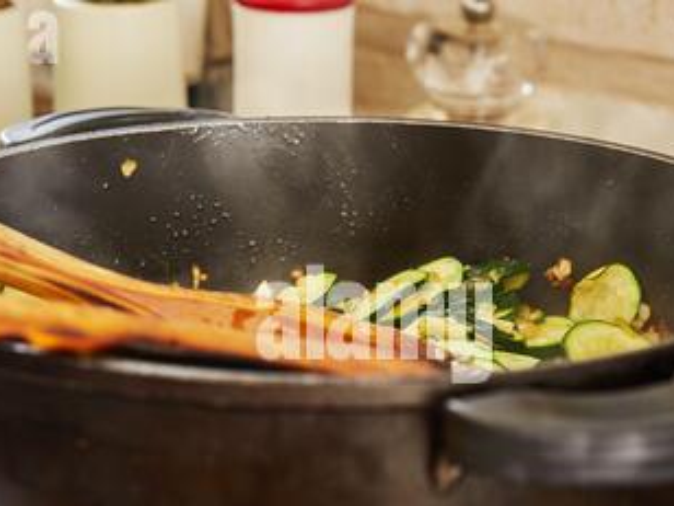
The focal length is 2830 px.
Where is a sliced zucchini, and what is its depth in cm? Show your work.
Location: (600, 340)
Endpoints: (563, 342), (648, 340)
Size in pixels = √((648 − 563)² + (342 − 340)²) = 85 px
Actual size ≈ 3.2 cm
Distance from the camera = focal length × actual size ÷ size in pixels = 2830 × 3.2 ÷ 85 = 106.5 cm
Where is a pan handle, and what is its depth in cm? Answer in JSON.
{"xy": [618, 428], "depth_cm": 81.0}
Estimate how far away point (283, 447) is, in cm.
84.2
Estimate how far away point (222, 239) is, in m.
1.135
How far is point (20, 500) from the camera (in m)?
0.881
